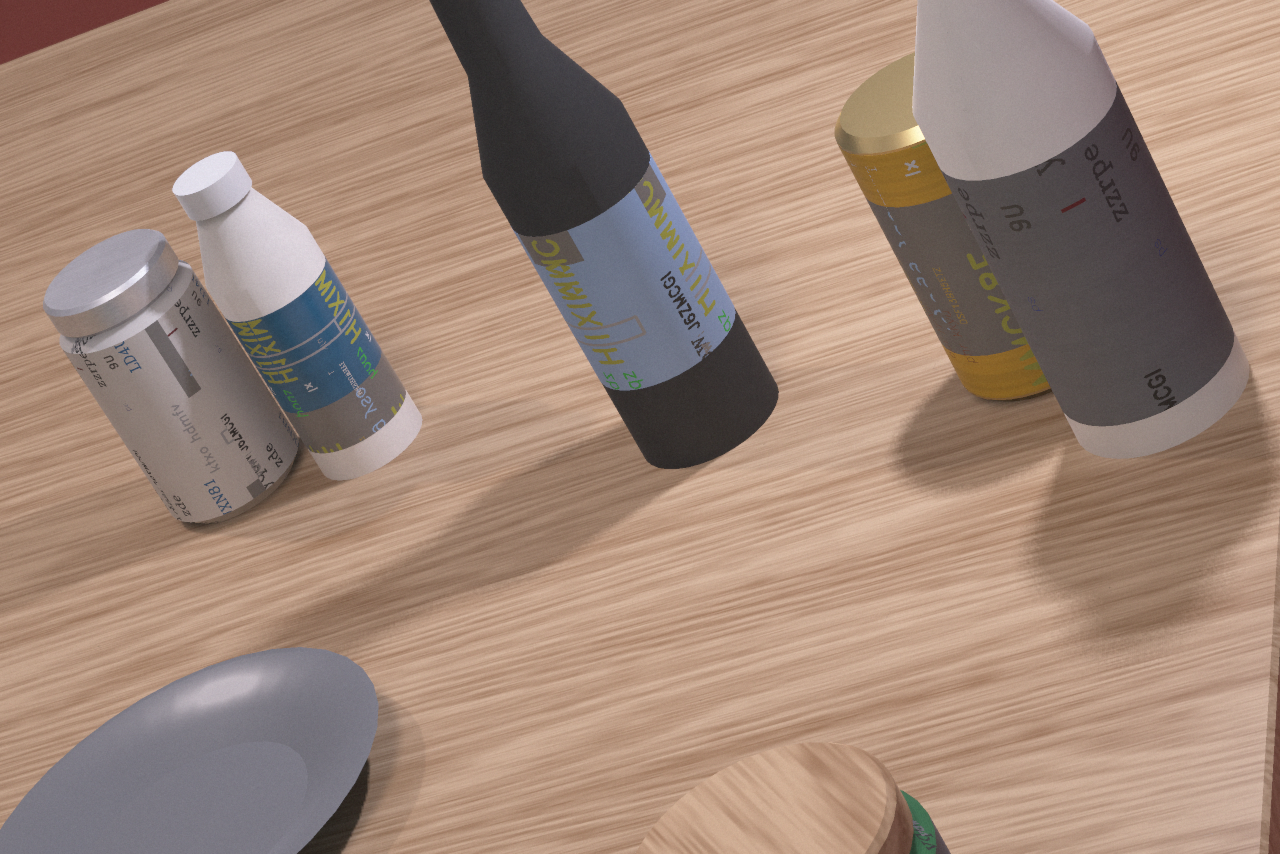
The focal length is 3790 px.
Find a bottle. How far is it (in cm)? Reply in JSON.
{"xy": [297, 322], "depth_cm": 156.4}
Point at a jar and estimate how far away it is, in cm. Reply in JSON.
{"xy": [171, 377], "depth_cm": 158.5}
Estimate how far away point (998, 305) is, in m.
1.38
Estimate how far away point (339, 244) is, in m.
1.80
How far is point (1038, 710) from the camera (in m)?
1.25
